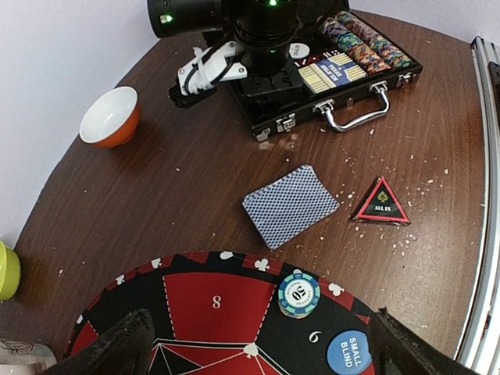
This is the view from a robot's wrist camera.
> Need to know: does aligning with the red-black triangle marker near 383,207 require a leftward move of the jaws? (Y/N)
N
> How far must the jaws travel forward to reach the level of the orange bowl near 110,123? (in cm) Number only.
35.0
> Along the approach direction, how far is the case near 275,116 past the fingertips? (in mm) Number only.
271
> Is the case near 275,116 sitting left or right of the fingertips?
right
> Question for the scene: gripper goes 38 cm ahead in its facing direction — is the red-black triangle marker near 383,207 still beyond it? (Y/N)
N
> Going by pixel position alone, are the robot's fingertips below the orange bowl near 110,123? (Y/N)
Y
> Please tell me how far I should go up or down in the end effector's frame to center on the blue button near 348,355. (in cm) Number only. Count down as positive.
15.0
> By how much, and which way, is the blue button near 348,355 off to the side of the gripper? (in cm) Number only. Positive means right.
8.8
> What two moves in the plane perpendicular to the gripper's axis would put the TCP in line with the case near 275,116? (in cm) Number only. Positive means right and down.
[1.7, -4.1]
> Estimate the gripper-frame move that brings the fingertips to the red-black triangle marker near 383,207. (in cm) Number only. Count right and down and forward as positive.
[13.7, 4.1, 18.2]
